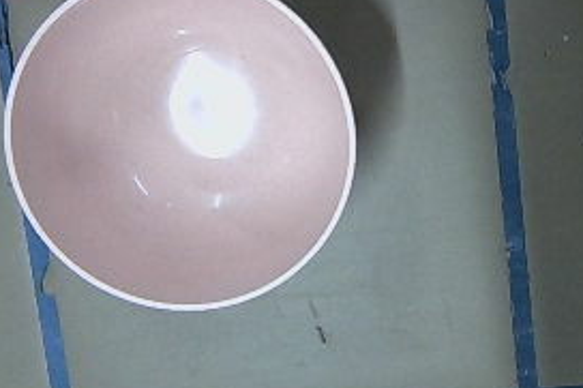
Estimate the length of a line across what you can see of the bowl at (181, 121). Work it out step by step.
Real span ≈ 14.8 cm
Opposite edges: (5, 138), (354, 138)
Apparent span = 354 - 5 = 349 px
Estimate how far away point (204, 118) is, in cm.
48.2
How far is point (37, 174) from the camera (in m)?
0.433
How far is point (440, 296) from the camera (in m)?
0.499
